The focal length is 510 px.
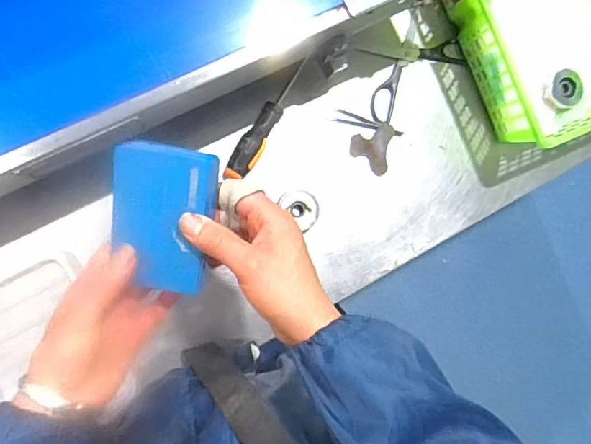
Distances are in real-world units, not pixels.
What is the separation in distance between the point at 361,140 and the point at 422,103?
0.297ft

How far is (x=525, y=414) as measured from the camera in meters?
1.39

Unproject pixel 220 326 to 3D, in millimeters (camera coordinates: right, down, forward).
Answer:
(-82, 115, 563)

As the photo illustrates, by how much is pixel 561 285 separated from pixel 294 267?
1222mm

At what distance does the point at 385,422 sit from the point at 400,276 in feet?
3.44

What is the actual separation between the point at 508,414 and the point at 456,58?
1.15 metres

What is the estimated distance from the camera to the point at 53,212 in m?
0.58

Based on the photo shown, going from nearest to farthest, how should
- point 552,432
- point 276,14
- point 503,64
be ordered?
point 276,14 → point 503,64 → point 552,432

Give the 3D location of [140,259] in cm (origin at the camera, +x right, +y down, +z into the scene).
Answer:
(-11.4, 2.7, 37.3)

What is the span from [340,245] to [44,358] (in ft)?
1.14

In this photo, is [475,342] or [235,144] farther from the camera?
[475,342]

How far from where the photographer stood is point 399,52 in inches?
24.38

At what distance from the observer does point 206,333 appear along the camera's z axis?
1.848ft

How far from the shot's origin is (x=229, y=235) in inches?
13.75

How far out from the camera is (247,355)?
1.742 ft

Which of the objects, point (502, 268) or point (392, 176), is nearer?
point (392, 176)

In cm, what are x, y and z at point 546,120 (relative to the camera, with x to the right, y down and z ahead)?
(31.5, -12.8, 63.0)

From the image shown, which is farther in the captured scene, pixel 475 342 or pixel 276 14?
pixel 475 342

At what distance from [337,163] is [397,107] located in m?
0.10

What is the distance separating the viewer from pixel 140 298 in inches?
16.63

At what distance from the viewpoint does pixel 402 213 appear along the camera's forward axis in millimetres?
602

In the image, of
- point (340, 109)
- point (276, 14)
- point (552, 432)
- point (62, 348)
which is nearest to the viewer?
point (62, 348)

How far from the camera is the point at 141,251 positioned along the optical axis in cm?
37.2
